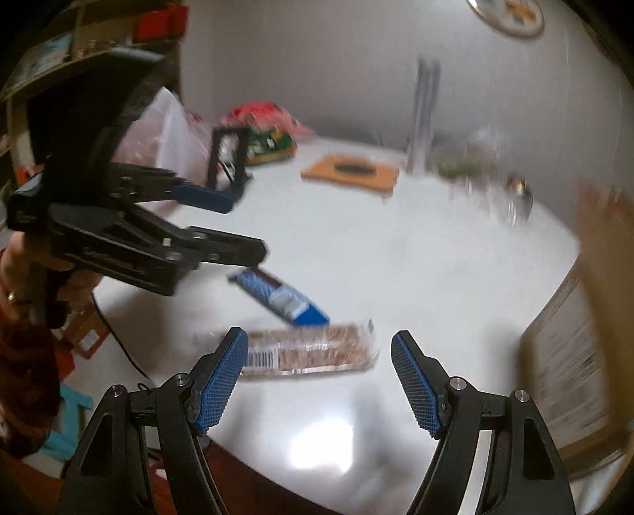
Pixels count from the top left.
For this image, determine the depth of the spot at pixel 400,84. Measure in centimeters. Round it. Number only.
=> 84
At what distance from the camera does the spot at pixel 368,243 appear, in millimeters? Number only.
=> 284
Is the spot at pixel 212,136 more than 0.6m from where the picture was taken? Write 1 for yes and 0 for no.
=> 0
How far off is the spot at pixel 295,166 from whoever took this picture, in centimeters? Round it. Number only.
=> 50
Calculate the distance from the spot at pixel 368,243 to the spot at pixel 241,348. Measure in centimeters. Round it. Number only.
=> 21
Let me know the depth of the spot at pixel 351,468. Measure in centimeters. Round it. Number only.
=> 11
